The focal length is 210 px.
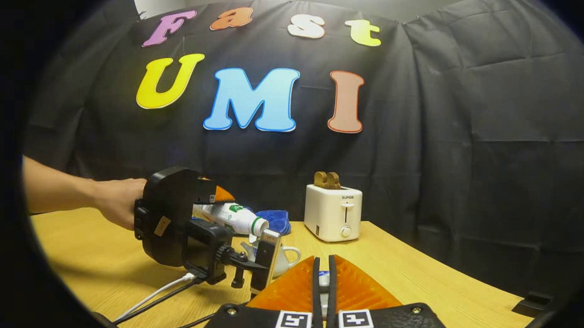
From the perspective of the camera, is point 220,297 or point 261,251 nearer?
point 261,251

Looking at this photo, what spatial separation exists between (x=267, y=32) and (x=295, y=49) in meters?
0.20

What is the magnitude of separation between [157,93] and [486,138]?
4.093ft

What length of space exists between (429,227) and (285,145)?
61.9 cm

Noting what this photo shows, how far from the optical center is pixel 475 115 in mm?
424

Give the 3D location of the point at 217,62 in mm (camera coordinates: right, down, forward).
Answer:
(-344, -508, 741)

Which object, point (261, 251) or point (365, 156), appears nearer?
point (261, 251)

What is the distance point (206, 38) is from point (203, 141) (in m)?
0.62

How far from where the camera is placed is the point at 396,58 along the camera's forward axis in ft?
2.52

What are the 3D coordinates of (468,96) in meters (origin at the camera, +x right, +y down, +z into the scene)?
(0.586, -0.278, 0.447)

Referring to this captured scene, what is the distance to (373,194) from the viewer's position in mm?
742

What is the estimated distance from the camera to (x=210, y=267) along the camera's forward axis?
0.577ft

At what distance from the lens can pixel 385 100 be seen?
760 millimetres

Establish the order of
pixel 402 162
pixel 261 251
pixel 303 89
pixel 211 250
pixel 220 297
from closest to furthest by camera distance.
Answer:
1. pixel 211 250
2. pixel 261 251
3. pixel 220 297
4. pixel 402 162
5. pixel 303 89

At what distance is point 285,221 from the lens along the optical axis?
0.61 metres

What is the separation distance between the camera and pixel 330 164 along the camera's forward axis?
2.480 ft

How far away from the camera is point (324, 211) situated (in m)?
0.51

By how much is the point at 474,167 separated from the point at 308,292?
633 millimetres

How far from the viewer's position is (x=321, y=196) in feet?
1.74

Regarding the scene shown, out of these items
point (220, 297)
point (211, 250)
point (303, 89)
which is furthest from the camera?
point (303, 89)

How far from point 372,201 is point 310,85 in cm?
58.6

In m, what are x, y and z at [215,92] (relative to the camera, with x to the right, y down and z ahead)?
(-0.316, -0.328, 0.728)

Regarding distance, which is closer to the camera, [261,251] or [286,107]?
[261,251]
